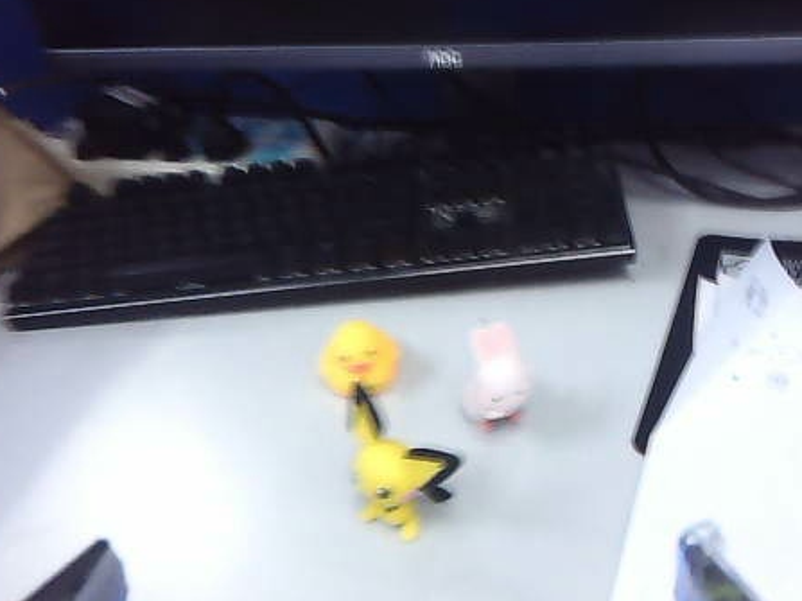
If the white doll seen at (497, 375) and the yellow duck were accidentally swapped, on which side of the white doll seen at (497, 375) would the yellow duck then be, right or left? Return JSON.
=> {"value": "right"}
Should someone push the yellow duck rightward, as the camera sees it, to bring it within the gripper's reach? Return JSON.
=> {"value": "yes"}
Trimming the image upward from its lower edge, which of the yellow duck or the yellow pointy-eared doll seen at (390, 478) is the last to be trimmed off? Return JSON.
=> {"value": "the yellow duck"}
